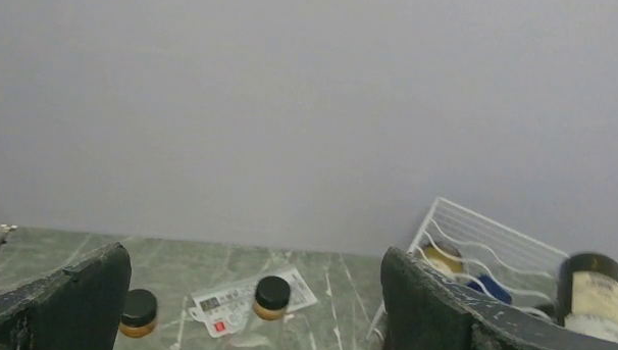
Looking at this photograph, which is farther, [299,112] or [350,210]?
[350,210]

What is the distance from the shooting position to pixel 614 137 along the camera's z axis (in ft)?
2.335

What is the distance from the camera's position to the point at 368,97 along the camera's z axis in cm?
62.5

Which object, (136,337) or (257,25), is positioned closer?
(136,337)

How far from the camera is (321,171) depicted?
68.3 cm

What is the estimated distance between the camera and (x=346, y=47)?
0.584 meters

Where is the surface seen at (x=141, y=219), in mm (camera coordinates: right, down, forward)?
(-272, 72, 688)

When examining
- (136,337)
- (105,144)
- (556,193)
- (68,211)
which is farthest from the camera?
(556,193)

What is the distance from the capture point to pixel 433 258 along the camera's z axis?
2.241 ft

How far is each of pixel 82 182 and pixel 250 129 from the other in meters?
0.270

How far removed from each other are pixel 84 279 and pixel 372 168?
60.5cm

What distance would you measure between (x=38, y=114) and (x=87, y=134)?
2.64 inches

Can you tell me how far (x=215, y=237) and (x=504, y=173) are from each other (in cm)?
47.8

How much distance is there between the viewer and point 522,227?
79.8cm

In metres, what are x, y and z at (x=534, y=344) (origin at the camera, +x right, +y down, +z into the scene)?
(0.036, 0.027, 0.071)

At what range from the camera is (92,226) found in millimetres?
683

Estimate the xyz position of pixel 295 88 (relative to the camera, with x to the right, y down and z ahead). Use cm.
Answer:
(-2.0, -11.6, 60.4)

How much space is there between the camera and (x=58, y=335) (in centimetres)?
9.4

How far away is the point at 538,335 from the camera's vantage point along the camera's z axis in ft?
0.256

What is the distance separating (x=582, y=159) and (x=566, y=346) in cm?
76.7

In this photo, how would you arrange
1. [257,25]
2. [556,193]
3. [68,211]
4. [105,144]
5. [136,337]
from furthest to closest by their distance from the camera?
[556,193], [68,211], [105,144], [257,25], [136,337]

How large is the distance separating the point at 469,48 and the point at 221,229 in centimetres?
45.0

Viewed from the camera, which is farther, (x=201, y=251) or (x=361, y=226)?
(x=361, y=226)
